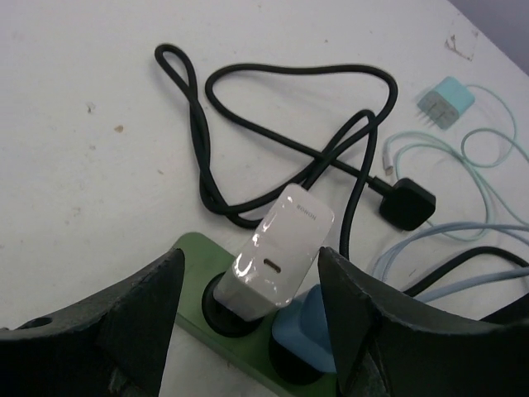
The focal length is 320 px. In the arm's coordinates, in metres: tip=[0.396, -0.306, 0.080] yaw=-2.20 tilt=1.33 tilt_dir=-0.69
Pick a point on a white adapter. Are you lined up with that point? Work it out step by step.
White adapter: at (261, 283)
Where the gripper would land if lowered vertically: (252, 254)
Error right in the image ≈ 0.003 m
Error up in the image ≈ -0.015 m
Image right, in the arm's axes = (cos(yaw), sin(yaw)) = (cos(-2.20), sin(-2.20)) = (-0.589, -0.808)
Image up, in the arm's axes = (-sin(yaw), cos(yaw)) = (0.808, -0.589)
Move = error right × image right + error up × image up = 0.003 × (-0.589, -0.808) + (-0.015) × (0.808, -0.589) = (-0.014, 0.006) m
New position = tip + move = (0.396, -0.306) + (-0.014, 0.006) = (0.382, -0.300) m
Length of the move = √((-0.014)² + 0.006²) = 0.015 m
Lined up (within 0.02 m)? 0.015 < 0.02, so yes
